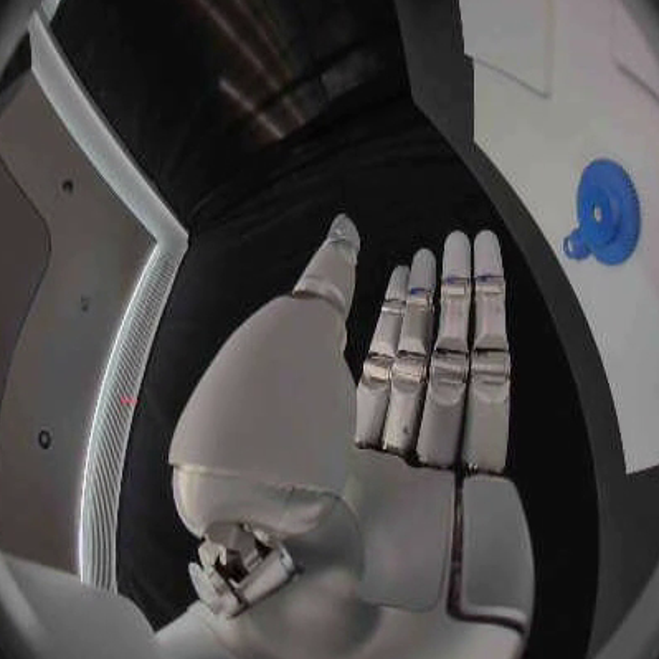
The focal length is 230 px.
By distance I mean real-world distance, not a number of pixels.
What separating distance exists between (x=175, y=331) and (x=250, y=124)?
3.203 feet

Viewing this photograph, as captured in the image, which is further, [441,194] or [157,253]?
[157,253]

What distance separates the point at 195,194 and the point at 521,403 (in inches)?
68.50

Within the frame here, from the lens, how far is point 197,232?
1377mm

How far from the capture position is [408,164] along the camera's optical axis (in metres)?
0.85

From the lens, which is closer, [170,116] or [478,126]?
[478,126]

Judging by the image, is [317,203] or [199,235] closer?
[317,203]

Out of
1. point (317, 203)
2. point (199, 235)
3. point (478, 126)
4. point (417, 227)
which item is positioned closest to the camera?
point (478, 126)

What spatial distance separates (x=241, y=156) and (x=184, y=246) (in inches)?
26.58

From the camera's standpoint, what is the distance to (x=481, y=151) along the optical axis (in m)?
0.25

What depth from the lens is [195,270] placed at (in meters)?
1.20

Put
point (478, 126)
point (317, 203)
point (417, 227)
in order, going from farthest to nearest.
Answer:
point (317, 203) > point (417, 227) > point (478, 126)

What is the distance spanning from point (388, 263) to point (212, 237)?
1.12 metres

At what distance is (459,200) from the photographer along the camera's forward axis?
2.309 ft

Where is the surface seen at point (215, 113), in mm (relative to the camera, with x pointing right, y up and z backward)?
(-604, 894, -869)

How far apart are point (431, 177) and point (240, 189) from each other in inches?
42.35

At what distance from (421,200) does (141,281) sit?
1.58 meters

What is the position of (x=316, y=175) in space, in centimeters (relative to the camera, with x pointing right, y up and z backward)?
(-7.1, 63.2, -104.8)

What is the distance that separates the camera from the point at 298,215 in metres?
1.00

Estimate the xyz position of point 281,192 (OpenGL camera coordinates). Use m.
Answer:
(-0.264, 0.595, -1.115)

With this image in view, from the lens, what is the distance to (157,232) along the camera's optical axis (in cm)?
117.1

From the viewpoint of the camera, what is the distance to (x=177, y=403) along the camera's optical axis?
35.15 inches

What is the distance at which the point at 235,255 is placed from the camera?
107.9 centimetres
